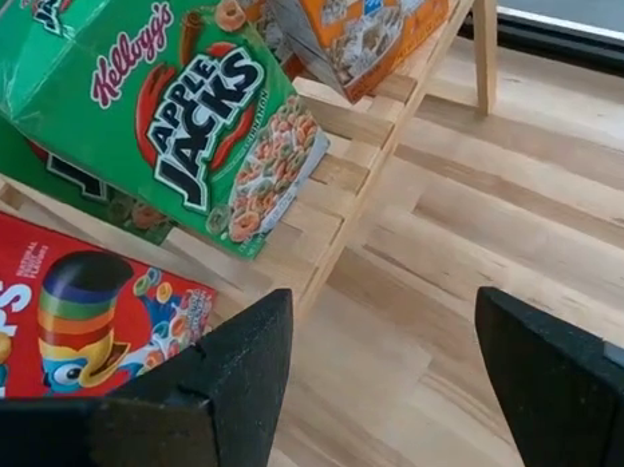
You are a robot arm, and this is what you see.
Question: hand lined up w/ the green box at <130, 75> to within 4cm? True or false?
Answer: false

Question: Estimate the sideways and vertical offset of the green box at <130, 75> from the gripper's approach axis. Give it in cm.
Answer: left by 8cm, up by 5cm

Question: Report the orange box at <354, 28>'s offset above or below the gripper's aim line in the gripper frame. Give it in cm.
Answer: up by 7cm

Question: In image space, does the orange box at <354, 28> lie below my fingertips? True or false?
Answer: false

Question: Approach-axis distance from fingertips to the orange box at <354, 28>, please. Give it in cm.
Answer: 11cm

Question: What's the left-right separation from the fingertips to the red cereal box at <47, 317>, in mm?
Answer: left by 105mm

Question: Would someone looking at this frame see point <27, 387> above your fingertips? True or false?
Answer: false

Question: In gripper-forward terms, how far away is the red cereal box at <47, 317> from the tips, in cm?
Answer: 2cm

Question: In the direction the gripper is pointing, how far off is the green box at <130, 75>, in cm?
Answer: 4cm

